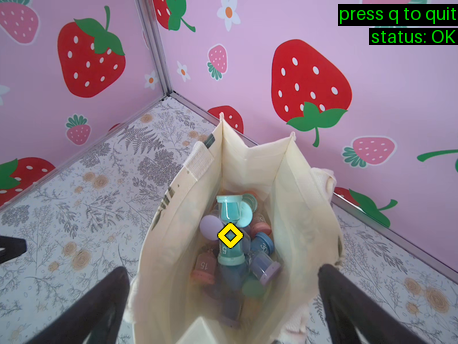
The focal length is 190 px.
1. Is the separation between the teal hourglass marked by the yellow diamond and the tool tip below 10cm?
no
